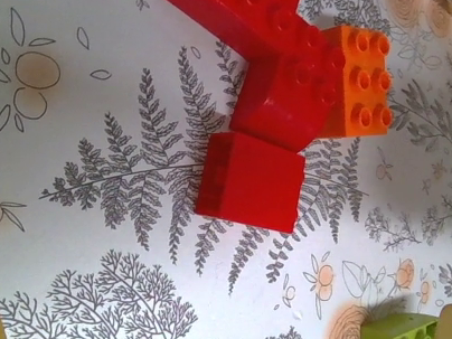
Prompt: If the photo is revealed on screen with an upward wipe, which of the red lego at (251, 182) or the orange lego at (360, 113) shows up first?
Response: the red lego

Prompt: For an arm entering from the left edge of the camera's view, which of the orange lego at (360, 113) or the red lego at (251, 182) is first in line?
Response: the red lego

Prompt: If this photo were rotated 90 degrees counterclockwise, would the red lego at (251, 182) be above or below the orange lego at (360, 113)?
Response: below

